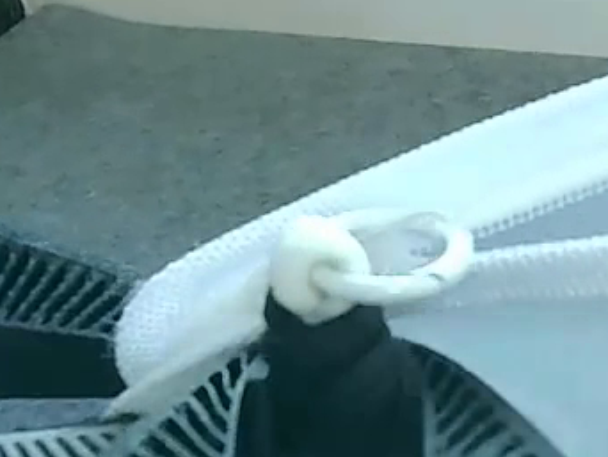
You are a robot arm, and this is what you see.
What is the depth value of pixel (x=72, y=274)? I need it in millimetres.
130
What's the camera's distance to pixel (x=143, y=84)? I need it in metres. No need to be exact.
0.62
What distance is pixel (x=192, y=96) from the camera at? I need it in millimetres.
587
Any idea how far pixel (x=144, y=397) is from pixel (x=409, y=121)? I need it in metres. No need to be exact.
0.39
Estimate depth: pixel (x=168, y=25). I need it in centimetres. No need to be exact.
69
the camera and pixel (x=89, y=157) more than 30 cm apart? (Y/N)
Y
